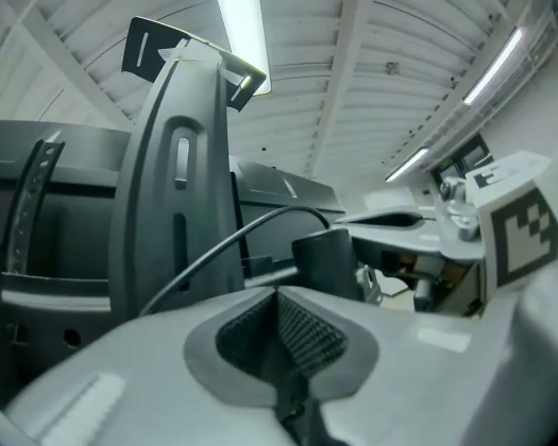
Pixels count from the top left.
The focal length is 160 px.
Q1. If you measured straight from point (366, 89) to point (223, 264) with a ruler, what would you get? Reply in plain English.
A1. Going straight from point (366, 89) to point (223, 264) covers 83.9 in.

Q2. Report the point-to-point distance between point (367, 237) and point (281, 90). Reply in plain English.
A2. A string stretched from point (367, 237) to point (281, 90) would measure 64.8 in.

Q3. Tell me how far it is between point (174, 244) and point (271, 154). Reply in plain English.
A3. The straight-line distance between point (174, 244) and point (271, 154) is 89.4 in.

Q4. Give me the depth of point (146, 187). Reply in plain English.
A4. In this image, the depth of point (146, 187) is roughly 2.8 in.

